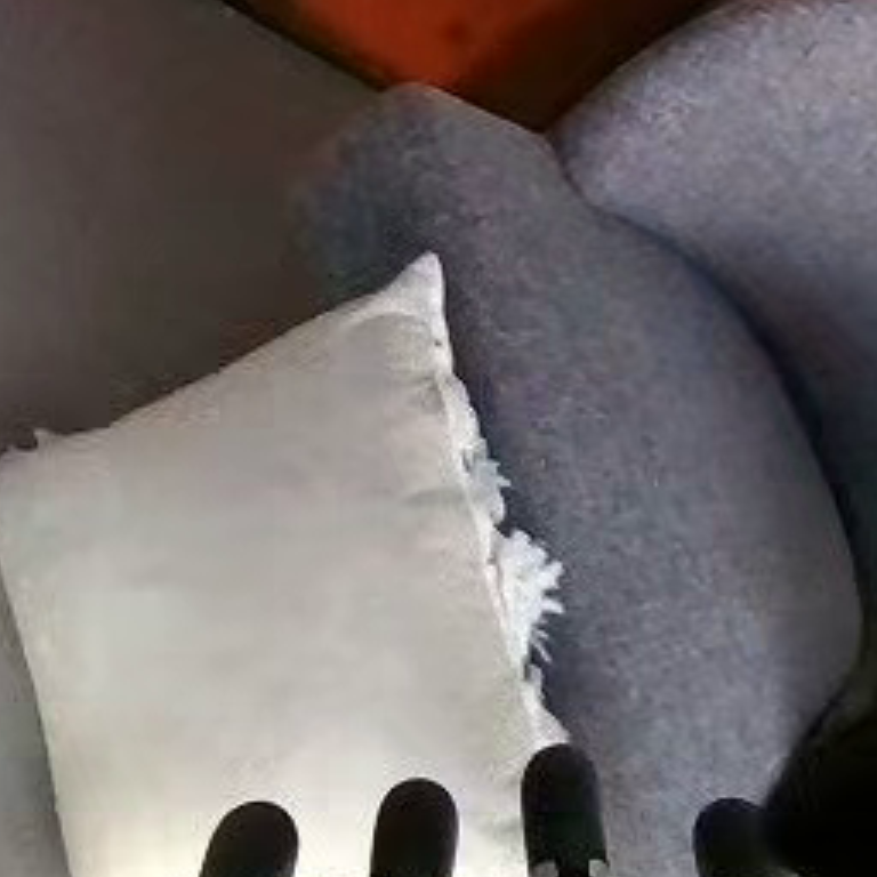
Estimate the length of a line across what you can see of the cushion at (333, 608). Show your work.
Real size ≈ 34.8 cm
Edge pixels: (34, 683), (543, 556)
Size in pixels = √((543 - 34)² + (683 - 556)²) = 525 px
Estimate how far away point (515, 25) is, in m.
1.471
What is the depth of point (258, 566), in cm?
62.7
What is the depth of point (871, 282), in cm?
107.9
